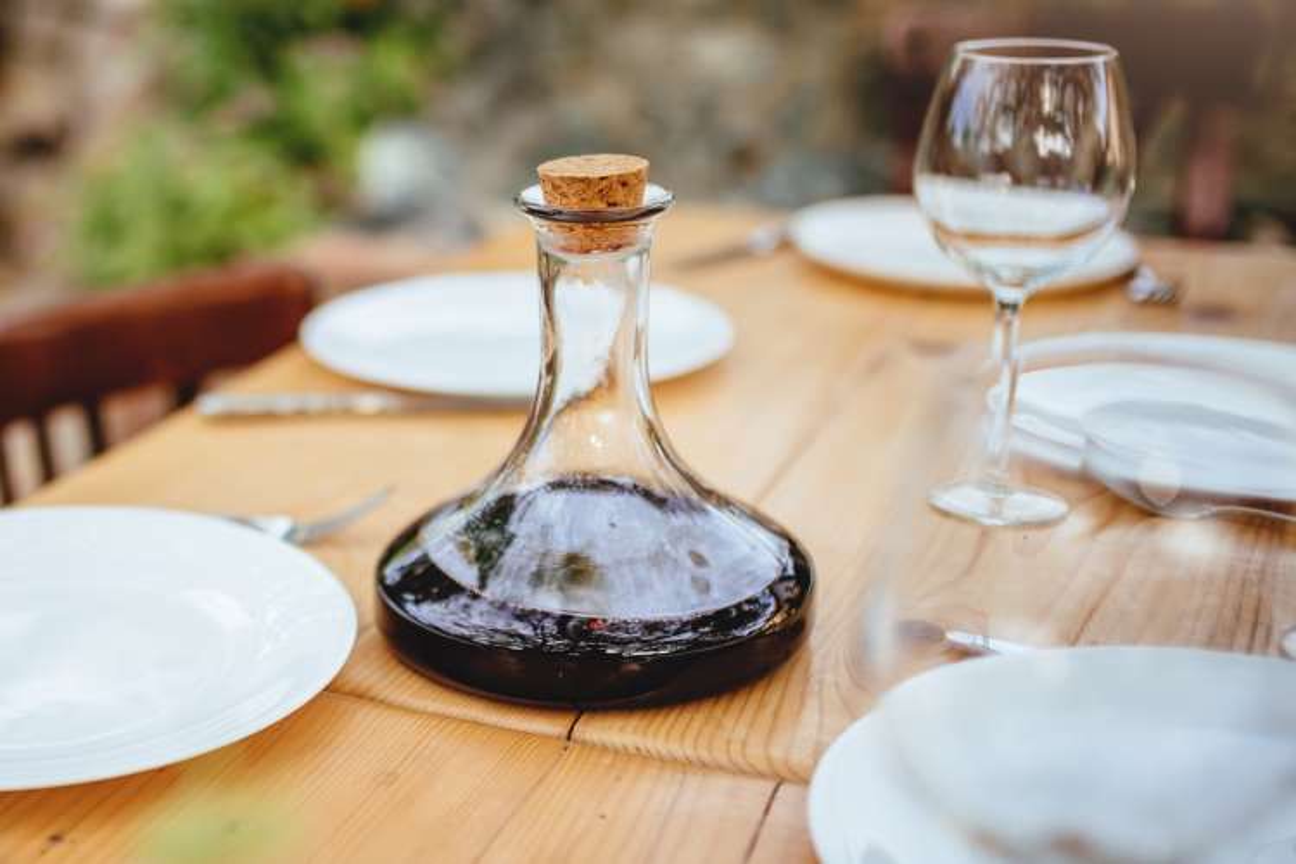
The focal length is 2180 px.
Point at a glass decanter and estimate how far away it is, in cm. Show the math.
Position in the image: (595, 520)
Edge pixels: (590, 158), (595, 702)
Size in the image = √((595 - 590)² + (702 - 158)²) = 544 px
True size ≈ 23.1 cm
Depth = focal length × true size / size in the image = 2180 × 23.1 / 544 = 92.6 cm
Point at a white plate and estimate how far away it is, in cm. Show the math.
Position in the image: (484, 334)
Edge pixels: (301, 334), (730, 334)
Size in the image = 730 - 301 = 429 px
True size ≈ 27.2 cm
Depth = focal length × true size / size in the image = 2180 × 27.2 / 429 = 138.2 cm
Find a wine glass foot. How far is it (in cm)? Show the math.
Position in the image: (997, 503)
Edge pixels: (928, 496), (1068, 510)
Size in the image = √((1068 - 928)² + (510 - 496)²) = 141 px
True size ≈ 6.2 cm
Depth = focal length × true size / size in the image = 2180 × 6.2 / 141 = 95.9 cm
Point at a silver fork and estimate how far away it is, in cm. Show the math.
Position in the image: (311, 527)
Edge pixels: (223, 517), (389, 496)
Size in the image = √((389 - 223)² + (517 - 496)²) = 167 px
True size ≈ 8.2 cm
Depth = focal length × true size / size in the image = 2180 × 8.2 / 167 = 107.0 cm
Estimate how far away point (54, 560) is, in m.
1.01
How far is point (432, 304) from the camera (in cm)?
144.9
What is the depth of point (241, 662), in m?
0.92
